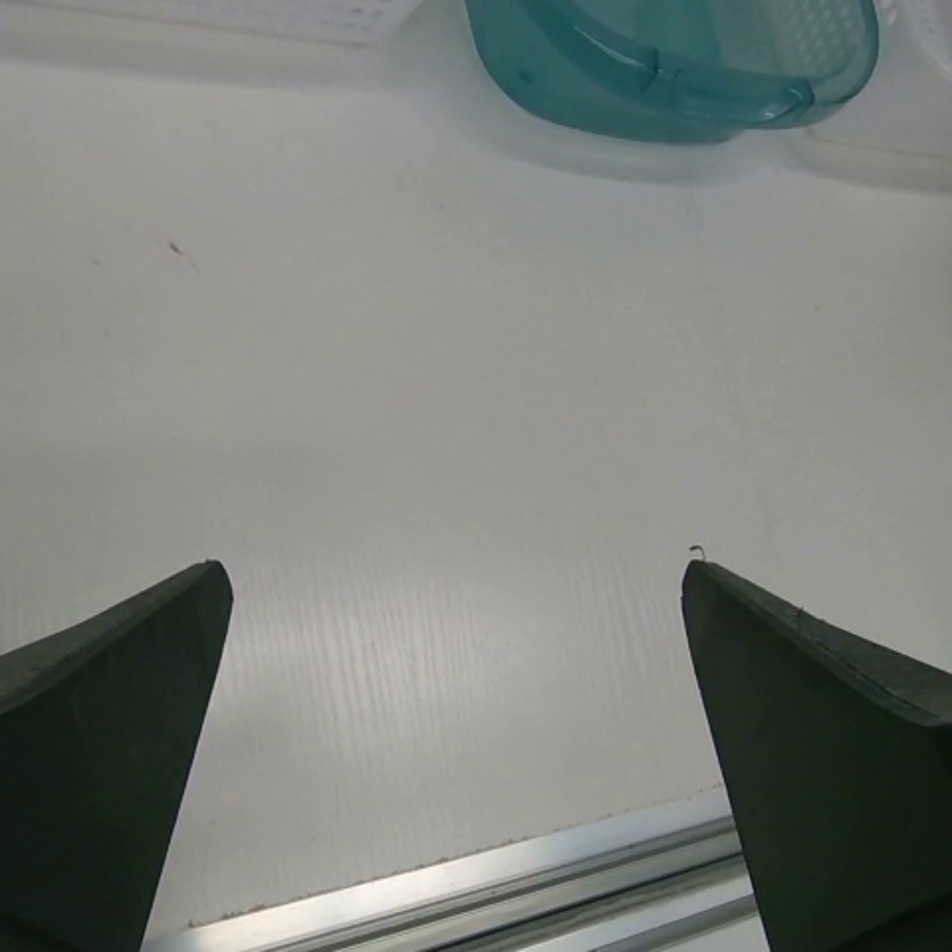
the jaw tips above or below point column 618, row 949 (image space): above
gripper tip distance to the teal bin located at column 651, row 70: 32.0 centimeters
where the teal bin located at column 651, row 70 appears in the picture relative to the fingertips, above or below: above
